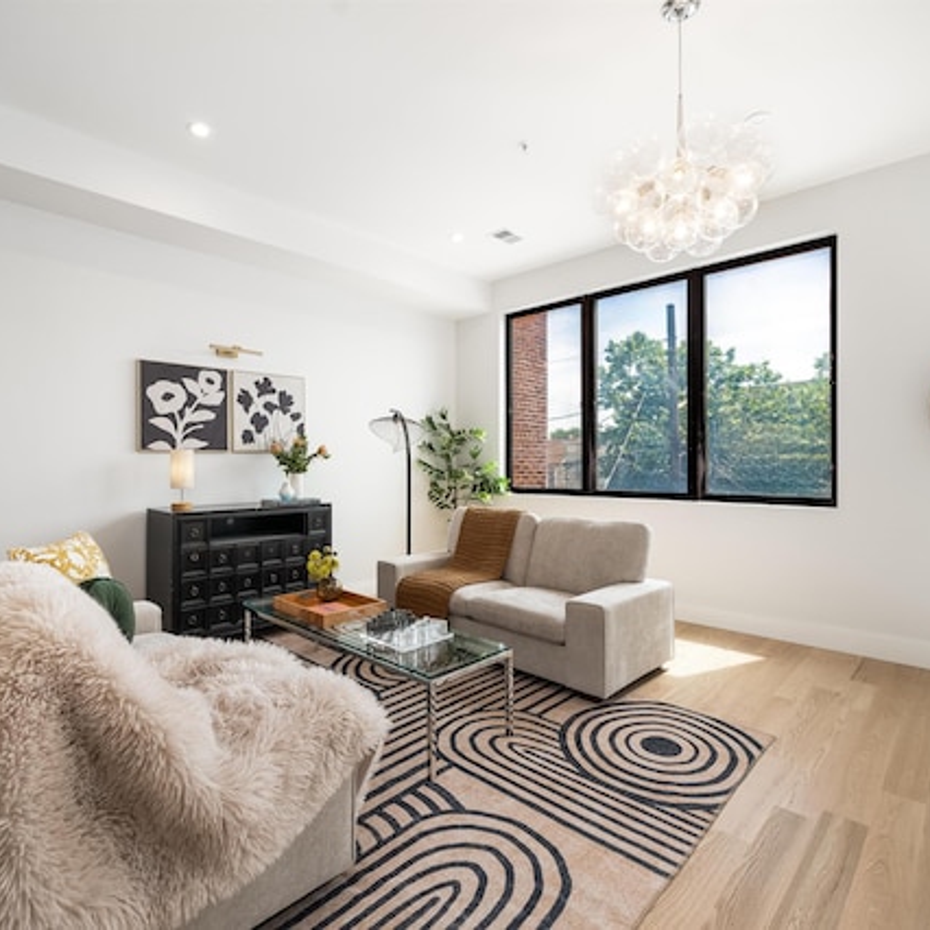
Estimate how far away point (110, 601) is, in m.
2.040
